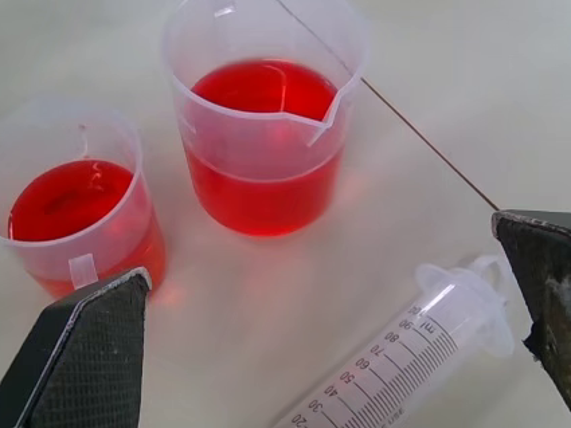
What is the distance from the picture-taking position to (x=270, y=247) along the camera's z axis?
0.298 m

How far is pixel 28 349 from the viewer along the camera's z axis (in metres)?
0.068

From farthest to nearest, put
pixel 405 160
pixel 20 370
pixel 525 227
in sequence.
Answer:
1. pixel 405 160
2. pixel 525 227
3. pixel 20 370

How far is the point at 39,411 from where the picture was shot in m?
0.059

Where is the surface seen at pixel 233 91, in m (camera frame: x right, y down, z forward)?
(-0.028, -0.065, 0.285)

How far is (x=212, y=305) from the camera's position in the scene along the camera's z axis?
0.275 metres

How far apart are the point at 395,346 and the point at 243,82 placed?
0.522ft

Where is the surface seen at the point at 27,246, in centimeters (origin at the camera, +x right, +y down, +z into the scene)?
(-10.3, 1.3, 20.8)

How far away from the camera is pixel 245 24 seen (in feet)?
0.921

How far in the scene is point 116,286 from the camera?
87 mm

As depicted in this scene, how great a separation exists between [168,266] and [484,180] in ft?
0.660

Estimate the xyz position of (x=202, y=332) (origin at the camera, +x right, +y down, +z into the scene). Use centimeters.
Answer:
(-4.2, 6.0, 26.6)

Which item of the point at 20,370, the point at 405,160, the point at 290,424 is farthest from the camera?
the point at 405,160

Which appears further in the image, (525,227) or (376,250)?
(376,250)

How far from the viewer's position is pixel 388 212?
12.45 inches

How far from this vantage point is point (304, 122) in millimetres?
230

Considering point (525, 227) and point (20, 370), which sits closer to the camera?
point (20, 370)

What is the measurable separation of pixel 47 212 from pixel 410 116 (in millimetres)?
235

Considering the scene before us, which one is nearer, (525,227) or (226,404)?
(525,227)

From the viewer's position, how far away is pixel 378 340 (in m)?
0.264

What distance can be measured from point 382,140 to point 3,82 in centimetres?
25.3

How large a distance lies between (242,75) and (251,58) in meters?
0.011
